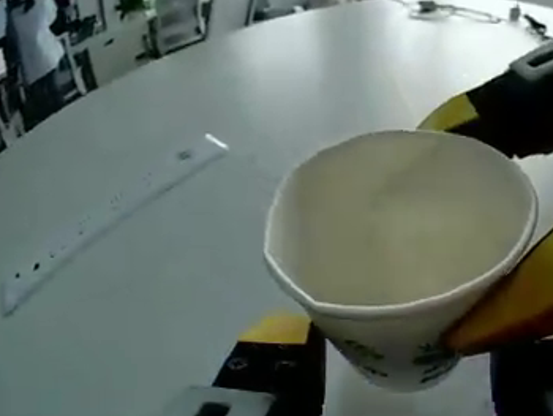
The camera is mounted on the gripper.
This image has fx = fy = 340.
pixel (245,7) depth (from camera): 1.432 meters
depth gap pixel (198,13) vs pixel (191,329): 2.501 meters
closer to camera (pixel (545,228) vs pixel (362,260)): Pixel (362,260)
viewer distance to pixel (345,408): 0.134 meters
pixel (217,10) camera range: 1.227 meters
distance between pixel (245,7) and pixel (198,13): 1.598 meters
